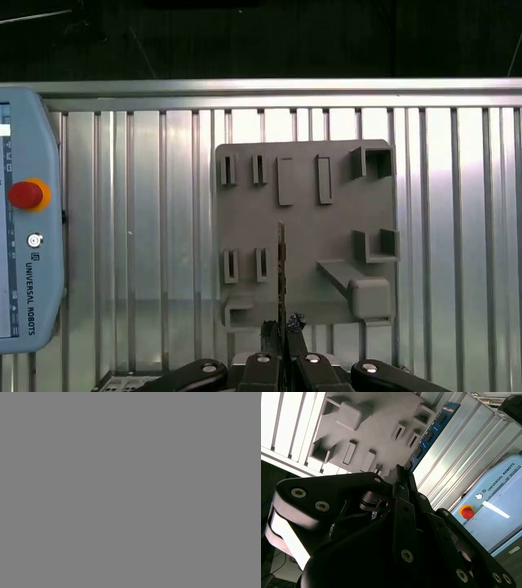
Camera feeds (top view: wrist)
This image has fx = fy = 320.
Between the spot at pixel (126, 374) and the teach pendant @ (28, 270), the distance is 0.161 m.
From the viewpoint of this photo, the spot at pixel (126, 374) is 0.373 m away.
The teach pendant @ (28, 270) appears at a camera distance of 0.350 m.
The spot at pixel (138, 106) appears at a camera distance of 0.387 m.
